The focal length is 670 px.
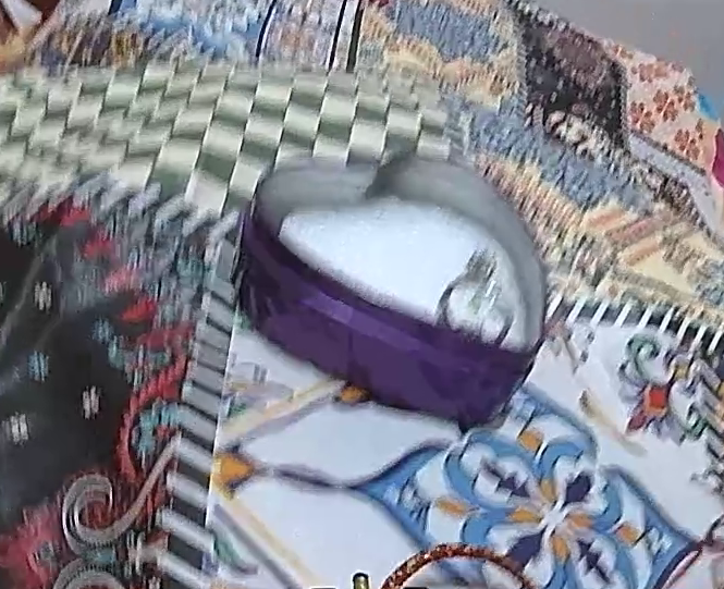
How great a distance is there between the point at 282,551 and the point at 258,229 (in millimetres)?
93

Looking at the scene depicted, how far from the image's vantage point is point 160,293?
20.8 cm

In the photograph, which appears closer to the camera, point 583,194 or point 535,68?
point 583,194

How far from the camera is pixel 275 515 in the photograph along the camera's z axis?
15.0 cm

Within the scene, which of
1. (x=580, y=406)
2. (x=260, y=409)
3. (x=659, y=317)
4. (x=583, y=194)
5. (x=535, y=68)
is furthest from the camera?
(x=535, y=68)

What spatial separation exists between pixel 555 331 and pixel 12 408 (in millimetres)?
197

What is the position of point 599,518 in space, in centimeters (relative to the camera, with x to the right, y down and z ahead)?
(7.2, 6.6, 18.5)

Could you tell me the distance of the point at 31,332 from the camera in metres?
0.19

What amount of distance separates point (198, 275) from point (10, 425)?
0.08 m

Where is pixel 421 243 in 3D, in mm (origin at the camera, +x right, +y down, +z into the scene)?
(20, -17, 222)

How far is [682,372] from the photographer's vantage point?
25.6 centimetres

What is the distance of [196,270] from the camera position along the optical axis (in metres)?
0.22

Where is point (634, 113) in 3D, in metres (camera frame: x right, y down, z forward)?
(0.307, -0.221, 0.713)

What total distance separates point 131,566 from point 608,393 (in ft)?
0.60

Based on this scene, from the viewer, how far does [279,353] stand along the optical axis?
7.95 inches

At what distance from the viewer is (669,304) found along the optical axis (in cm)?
26.9

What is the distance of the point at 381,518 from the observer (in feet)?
0.52

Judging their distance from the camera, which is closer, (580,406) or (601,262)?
(580,406)

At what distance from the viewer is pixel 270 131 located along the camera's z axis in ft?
0.89

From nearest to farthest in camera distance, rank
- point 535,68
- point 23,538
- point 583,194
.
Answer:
point 23,538
point 583,194
point 535,68

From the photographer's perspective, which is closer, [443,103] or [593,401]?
[593,401]

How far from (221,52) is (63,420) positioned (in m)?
0.39

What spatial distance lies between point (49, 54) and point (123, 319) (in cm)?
33.2
